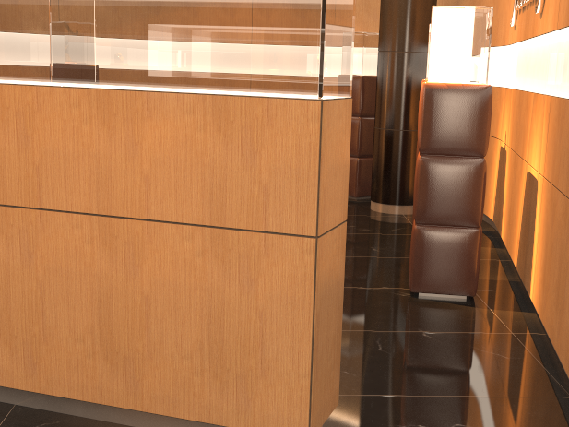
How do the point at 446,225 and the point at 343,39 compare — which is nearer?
the point at 343,39

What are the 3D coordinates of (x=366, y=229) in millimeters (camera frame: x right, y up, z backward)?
(823, -157, -8160)

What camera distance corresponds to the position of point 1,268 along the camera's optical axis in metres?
3.62

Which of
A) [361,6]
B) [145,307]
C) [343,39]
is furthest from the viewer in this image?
[361,6]

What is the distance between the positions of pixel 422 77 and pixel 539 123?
3.43 m

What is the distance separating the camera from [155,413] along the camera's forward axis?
11.4 feet

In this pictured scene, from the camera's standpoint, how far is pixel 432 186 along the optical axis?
5565 millimetres

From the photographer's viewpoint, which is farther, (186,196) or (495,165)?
(495,165)

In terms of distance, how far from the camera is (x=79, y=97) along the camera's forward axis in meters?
3.35

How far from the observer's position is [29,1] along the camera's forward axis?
11.0 ft

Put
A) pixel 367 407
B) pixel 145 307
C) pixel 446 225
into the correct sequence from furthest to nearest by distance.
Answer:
pixel 446 225
pixel 367 407
pixel 145 307

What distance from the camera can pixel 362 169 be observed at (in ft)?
32.4

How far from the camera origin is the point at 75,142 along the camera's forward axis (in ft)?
11.1

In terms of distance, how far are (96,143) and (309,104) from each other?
36.4 inches

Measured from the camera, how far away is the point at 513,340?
15.9ft

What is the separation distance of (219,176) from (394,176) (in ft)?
19.7

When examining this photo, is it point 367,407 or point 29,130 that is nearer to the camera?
point 29,130

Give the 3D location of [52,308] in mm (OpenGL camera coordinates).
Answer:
(-999, -409, -3561)

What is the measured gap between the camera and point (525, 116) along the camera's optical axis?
6280 mm

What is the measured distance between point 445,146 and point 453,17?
85 centimetres

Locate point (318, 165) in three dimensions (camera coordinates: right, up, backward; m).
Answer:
(0.13, 0.18, -3.05)

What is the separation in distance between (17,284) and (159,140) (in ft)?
3.15

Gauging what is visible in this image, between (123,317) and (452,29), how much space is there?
3133mm
